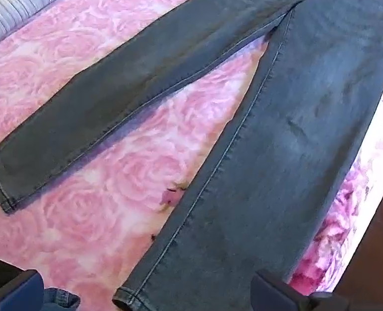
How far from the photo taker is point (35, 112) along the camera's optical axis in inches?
23.49

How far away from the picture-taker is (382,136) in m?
0.512

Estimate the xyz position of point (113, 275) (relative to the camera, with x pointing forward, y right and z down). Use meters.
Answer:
(0.399, -0.086, 0.135)

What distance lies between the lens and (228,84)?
59.6 cm

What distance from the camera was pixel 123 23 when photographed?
0.751m

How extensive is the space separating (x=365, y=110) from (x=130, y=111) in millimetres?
365

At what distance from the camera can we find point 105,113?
574 millimetres

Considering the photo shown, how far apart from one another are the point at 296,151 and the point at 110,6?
566 millimetres

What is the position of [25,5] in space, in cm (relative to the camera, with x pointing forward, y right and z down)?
(77.8, -38.2, -36.8)

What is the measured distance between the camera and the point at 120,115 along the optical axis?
56.5cm

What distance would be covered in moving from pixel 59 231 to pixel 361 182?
400 mm

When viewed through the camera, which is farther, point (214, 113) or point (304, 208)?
point (214, 113)

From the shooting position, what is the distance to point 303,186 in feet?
1.495

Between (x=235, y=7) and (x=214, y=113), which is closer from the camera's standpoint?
(x=214, y=113)

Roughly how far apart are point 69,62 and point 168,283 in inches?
19.36

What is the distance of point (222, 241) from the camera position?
412 millimetres

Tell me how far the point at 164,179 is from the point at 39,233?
7.02 inches

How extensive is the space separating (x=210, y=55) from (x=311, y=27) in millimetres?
213

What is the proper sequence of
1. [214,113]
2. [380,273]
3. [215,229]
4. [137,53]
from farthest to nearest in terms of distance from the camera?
1. [380,273]
2. [137,53]
3. [214,113]
4. [215,229]

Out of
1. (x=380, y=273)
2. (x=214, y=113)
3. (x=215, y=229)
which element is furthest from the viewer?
(x=380, y=273)

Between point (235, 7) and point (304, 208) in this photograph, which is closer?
point (304, 208)

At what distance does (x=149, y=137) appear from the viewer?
539 mm

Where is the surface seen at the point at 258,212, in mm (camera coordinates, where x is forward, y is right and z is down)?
(437, 81, 66)
